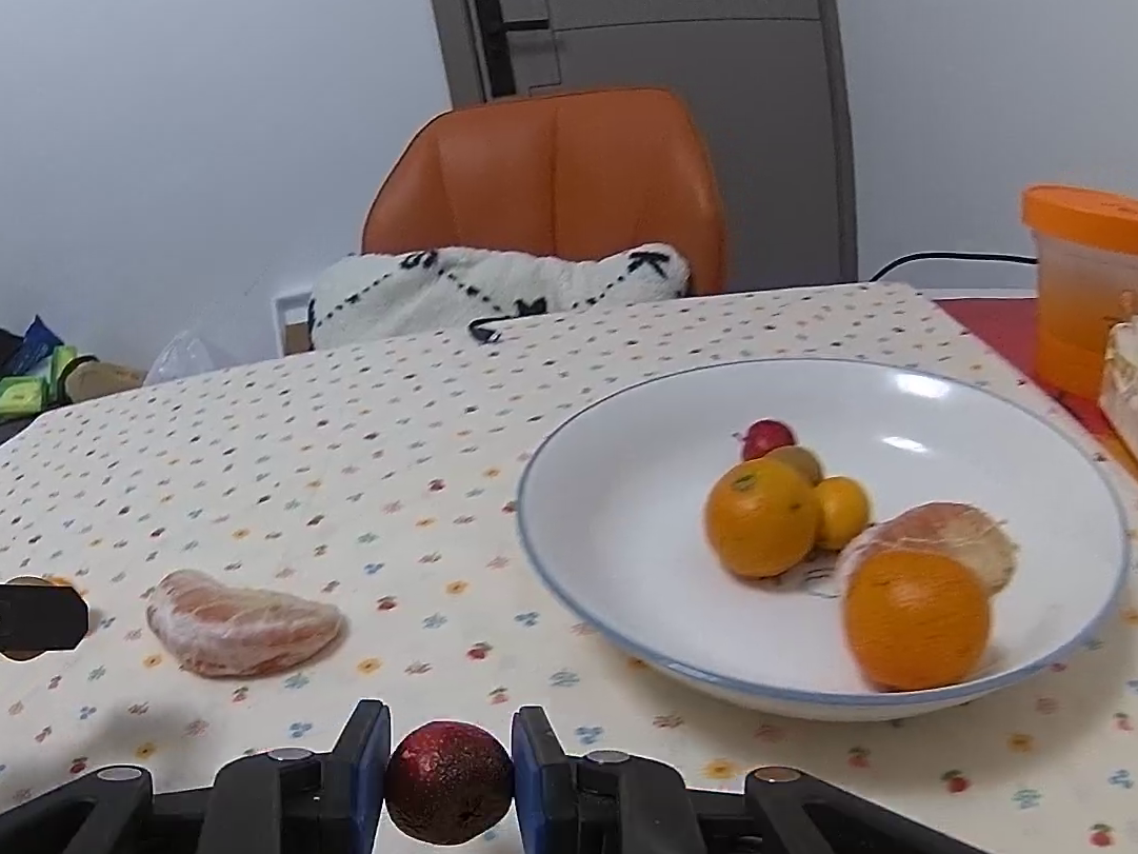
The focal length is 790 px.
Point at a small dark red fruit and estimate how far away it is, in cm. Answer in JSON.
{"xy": [447, 770], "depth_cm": 12.1}
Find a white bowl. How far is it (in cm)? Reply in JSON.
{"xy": [612, 495], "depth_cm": 28.6}
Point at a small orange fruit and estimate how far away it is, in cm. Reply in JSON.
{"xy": [916, 614], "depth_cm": 17.4}
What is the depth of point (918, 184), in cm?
120.2
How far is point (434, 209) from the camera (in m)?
0.958
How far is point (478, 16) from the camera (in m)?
1.398
